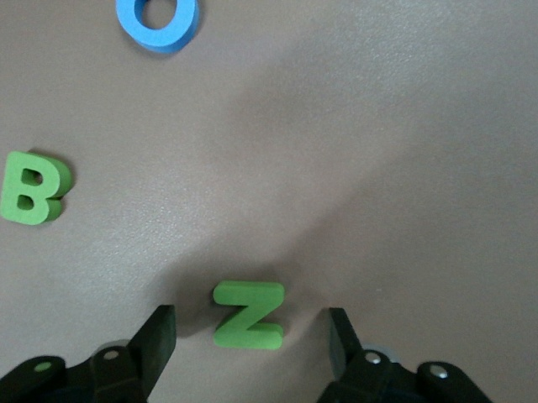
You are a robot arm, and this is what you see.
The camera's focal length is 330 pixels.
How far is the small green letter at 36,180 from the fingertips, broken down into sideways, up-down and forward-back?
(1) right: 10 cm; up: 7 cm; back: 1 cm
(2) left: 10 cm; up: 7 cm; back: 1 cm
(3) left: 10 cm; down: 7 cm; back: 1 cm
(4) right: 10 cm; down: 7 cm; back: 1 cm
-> (2)
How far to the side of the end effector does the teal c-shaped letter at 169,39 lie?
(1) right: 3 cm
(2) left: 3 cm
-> (2)
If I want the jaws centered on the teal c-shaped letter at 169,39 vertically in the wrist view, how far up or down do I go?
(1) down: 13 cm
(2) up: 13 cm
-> (2)
